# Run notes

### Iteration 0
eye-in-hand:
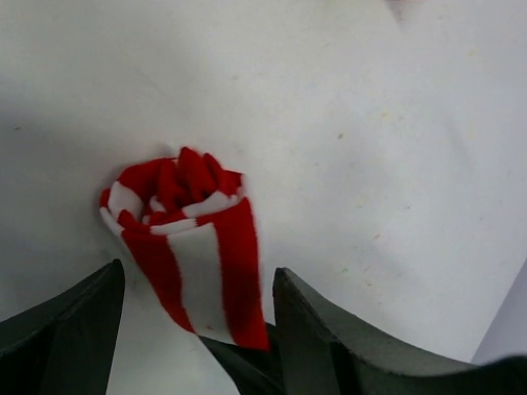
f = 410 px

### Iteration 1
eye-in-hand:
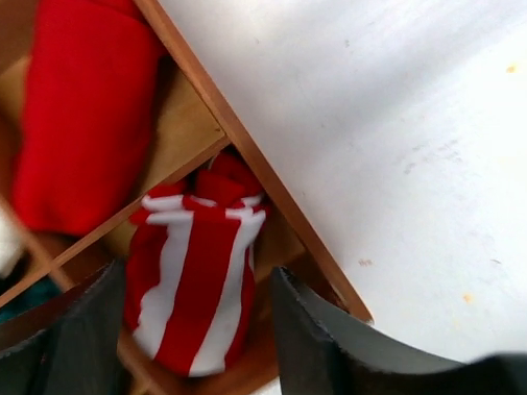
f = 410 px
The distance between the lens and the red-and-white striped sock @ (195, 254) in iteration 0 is 0.140 m.
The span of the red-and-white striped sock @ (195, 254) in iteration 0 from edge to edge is 0.044 m.
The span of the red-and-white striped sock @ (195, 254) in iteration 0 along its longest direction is 0.078 m.
